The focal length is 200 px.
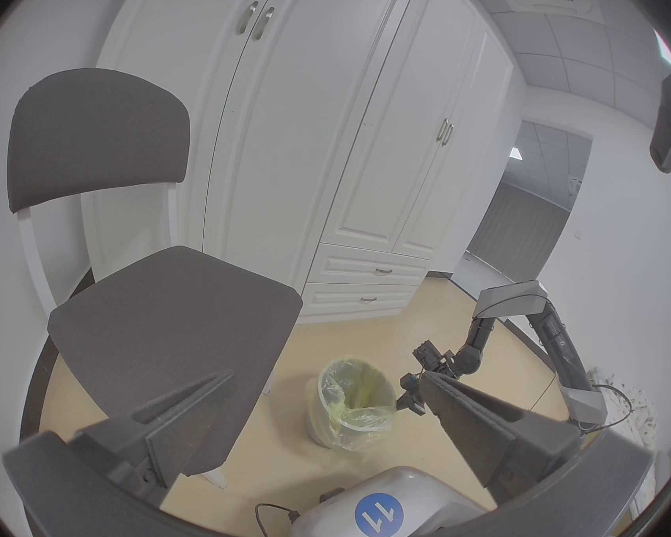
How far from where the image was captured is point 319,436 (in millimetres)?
414

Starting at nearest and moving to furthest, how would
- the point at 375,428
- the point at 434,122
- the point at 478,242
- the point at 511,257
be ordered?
1. the point at 375,428
2. the point at 434,122
3. the point at 511,257
4. the point at 478,242

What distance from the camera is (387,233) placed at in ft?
2.94

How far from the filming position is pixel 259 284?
0.42m

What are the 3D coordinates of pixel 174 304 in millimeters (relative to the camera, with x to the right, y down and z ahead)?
(-268, 59, 279)

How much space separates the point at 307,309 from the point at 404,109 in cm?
91.3

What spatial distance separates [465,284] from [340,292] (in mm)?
2597

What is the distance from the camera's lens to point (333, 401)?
438 millimetres

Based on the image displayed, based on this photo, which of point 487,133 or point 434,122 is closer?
point 434,122

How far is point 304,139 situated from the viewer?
53.6 centimetres

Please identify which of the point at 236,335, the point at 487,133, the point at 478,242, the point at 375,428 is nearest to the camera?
the point at 236,335

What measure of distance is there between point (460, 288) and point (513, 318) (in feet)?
2.63

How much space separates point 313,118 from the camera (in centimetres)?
51.2

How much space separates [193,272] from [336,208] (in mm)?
507

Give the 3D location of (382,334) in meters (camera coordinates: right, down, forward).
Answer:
(0.272, 0.380, 1.131)

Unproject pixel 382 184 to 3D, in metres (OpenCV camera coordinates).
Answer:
(0.180, -0.322, 0.744)

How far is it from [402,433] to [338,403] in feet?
1.42

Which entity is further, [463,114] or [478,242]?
[478,242]

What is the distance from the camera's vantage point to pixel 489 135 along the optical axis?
84.0 centimetres

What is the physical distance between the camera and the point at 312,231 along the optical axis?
28.45 inches

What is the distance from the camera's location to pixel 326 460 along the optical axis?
0.47 m

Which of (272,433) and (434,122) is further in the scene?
(434,122)

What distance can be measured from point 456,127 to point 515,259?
5697mm
